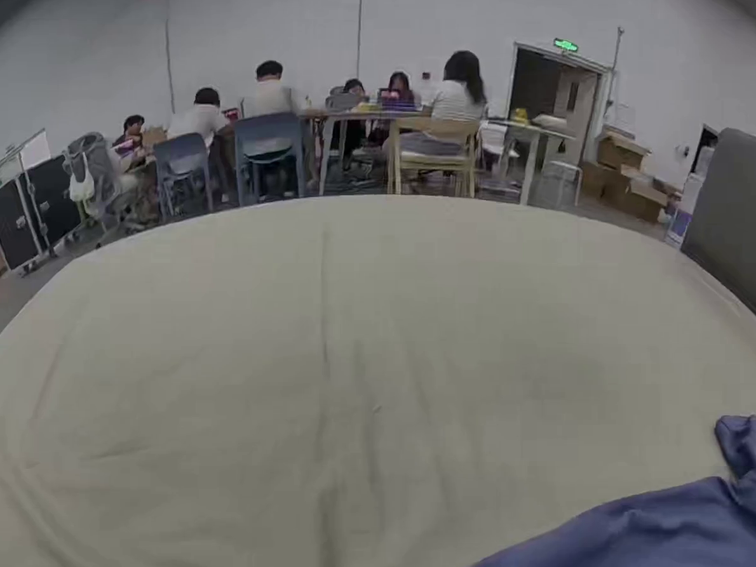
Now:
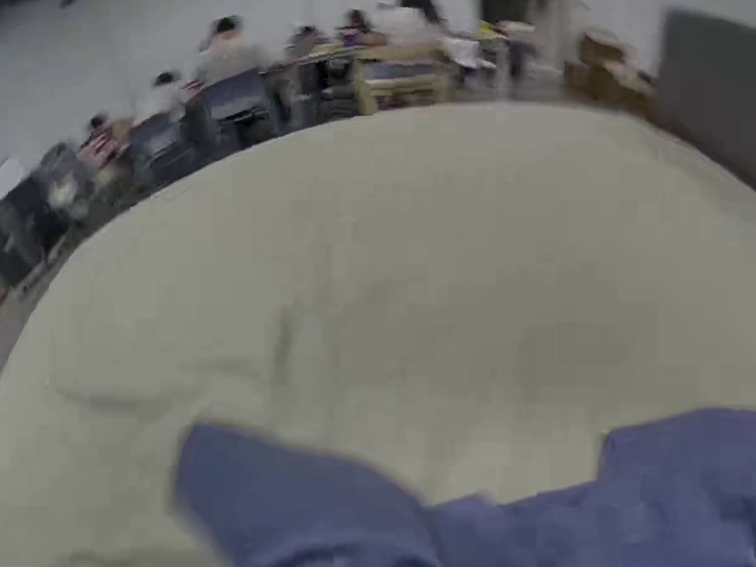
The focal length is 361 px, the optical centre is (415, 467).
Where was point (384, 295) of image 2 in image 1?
[480, 522]
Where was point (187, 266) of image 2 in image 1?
[186, 353]
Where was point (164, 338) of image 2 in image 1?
[141, 477]
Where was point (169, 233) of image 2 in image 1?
[172, 284]
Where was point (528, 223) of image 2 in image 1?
[632, 416]
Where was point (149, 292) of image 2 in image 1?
[130, 373]
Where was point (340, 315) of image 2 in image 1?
[419, 548]
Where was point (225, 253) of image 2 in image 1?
[240, 353]
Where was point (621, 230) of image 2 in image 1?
[714, 434]
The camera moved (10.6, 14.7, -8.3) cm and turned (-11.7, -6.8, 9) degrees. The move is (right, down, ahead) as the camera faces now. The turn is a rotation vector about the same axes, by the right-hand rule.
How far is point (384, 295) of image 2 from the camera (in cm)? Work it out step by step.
Match in image 1: (480, 522)
Lens distortion: too large to triangulate
Depth by eye ≈ 32.6 cm
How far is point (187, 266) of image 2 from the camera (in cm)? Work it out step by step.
Match in image 1: (186, 353)
Lens distortion: too large to triangulate
Depth by eye ≈ 42.3 cm
